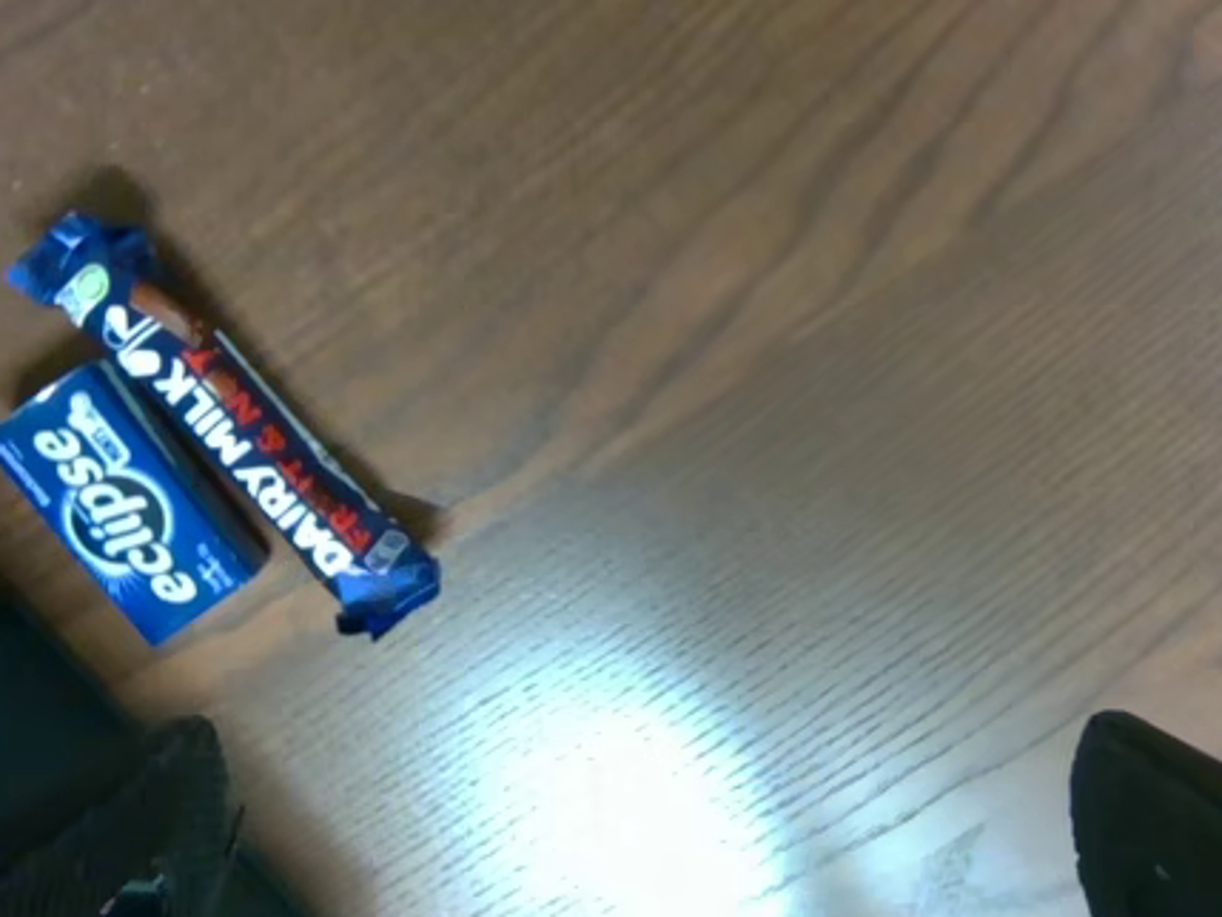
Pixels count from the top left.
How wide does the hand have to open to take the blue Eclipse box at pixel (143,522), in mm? 43mm
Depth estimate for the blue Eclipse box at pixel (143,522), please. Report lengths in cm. 26.5cm
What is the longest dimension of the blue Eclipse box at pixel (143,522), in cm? 7.6cm
